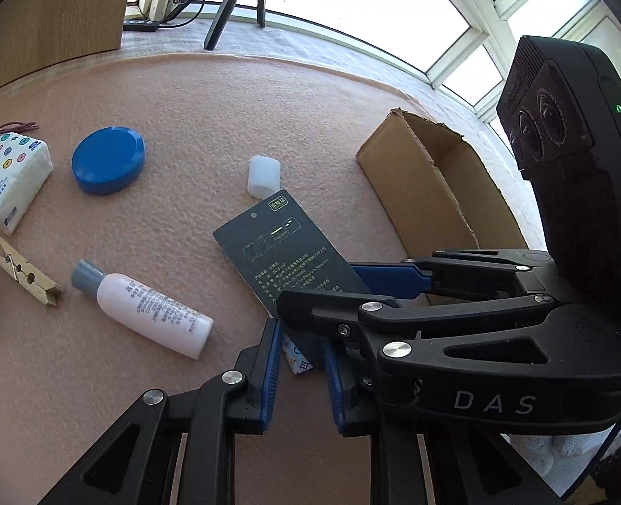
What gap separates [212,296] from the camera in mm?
125

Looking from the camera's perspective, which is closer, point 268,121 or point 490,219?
point 268,121

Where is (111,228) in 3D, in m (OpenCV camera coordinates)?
(-0.107, -0.014, 0.112)

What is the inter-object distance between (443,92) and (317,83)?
2.927ft

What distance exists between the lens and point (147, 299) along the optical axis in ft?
0.31

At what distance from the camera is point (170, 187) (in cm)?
13.9

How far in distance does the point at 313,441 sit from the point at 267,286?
88 mm

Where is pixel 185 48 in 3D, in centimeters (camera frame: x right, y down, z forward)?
(-14.6, -24.5, 21.6)

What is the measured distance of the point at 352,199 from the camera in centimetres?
20.8

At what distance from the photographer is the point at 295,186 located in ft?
0.61

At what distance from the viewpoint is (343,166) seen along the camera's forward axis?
0.22m

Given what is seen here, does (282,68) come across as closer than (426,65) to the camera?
Yes

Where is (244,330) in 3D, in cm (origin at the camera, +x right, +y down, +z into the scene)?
(-3.3, 3.9, 12.6)

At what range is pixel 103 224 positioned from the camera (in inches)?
4.33

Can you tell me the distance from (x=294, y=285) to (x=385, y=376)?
3.11 inches

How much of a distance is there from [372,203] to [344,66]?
0.34 meters

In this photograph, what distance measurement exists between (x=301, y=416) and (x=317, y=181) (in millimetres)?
162

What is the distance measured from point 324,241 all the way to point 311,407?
0.09 m

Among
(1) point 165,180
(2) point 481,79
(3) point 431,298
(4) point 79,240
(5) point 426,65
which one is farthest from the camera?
(2) point 481,79

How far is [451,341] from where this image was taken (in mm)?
56

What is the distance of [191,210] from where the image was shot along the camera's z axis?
139 mm

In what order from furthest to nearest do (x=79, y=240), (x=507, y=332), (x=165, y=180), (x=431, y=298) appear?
(x=431, y=298) → (x=165, y=180) → (x=79, y=240) → (x=507, y=332)

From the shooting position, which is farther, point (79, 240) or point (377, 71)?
point (377, 71)
